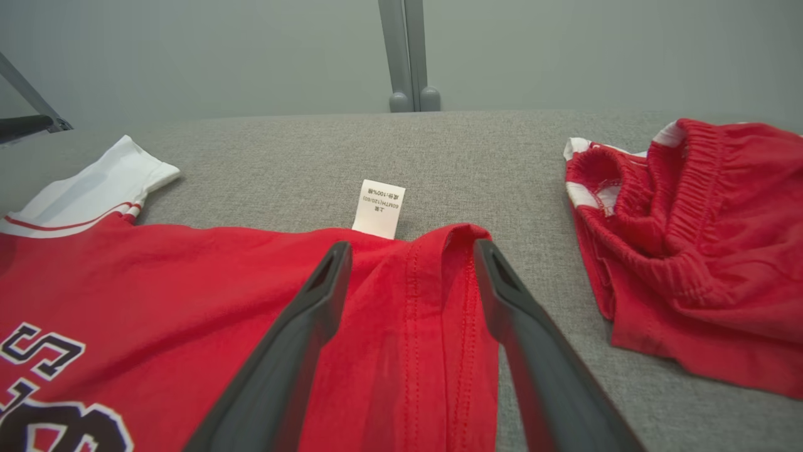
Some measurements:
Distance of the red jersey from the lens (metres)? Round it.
0.17
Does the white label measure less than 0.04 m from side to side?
yep
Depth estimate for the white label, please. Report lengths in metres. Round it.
0.17
